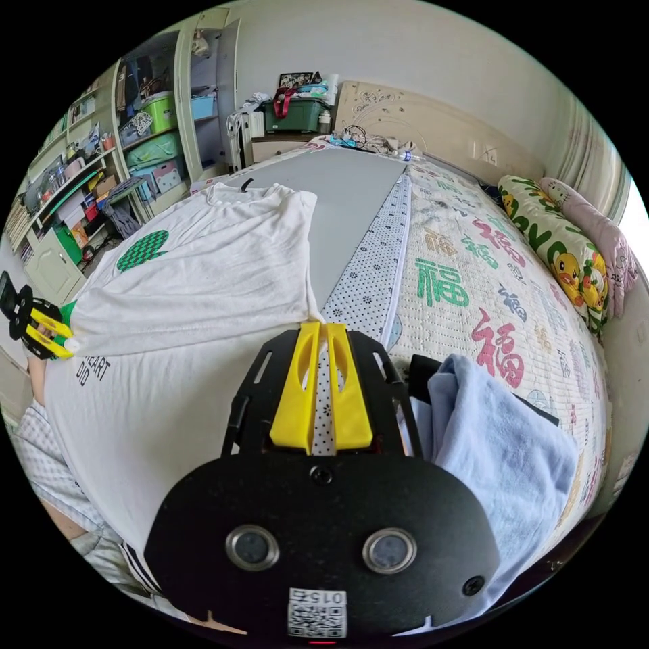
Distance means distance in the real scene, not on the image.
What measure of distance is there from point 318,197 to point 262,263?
1.062ft

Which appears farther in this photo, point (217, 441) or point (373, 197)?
point (373, 197)

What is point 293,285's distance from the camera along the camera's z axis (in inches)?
10.54

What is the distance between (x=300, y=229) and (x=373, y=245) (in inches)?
5.91

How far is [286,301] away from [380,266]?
187 mm

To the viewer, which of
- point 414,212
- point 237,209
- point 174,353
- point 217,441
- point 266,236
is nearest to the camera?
point 217,441

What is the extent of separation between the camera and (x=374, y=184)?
58.1 centimetres

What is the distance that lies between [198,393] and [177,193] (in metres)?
2.979

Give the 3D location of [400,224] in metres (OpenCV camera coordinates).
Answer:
(0.196, -0.264, 0.425)

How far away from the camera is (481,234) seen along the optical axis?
49.8 centimetres

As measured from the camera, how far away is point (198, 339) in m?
0.217

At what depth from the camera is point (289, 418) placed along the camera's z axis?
0.065 metres

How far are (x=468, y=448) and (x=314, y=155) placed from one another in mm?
1311

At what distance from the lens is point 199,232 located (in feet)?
1.147

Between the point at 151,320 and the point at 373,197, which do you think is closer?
the point at 151,320

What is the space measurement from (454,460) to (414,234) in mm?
471

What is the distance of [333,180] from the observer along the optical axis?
561mm

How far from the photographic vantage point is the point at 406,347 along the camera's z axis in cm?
25.8

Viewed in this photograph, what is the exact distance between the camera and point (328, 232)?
0.365m

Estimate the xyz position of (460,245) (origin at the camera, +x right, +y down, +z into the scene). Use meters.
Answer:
(0.383, -0.231, 0.426)

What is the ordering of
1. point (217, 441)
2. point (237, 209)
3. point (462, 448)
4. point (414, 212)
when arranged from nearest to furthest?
point (462, 448), point (217, 441), point (237, 209), point (414, 212)

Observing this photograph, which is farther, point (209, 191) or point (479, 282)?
point (209, 191)

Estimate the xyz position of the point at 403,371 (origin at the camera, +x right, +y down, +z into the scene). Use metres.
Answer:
(0.106, 0.058, 0.237)
